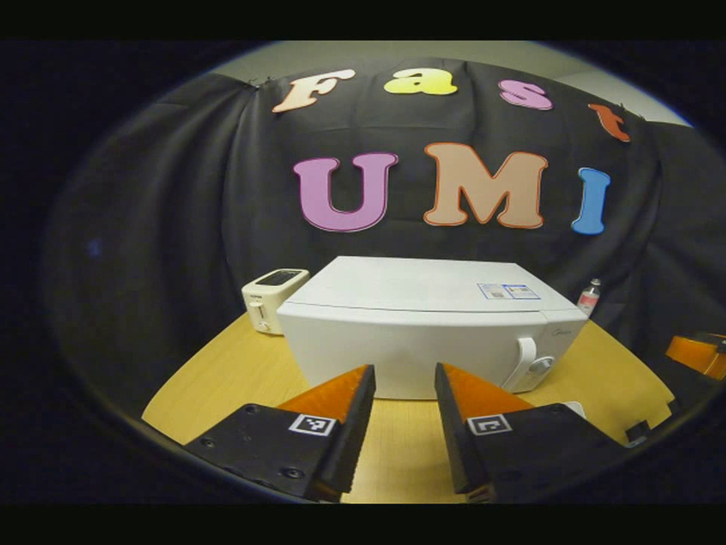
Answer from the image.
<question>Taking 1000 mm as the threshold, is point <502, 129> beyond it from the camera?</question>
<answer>Nope</answer>
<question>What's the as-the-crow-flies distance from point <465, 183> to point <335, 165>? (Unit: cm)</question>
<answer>I'd say 37.4 cm.</answer>
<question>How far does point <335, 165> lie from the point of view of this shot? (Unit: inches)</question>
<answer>Point <335, 165> sits about 25.3 in away.</answer>
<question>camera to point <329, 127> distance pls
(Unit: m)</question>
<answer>Roughly 0.614 m from the viewpoint.</answer>
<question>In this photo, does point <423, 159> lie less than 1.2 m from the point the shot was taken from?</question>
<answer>Yep</answer>
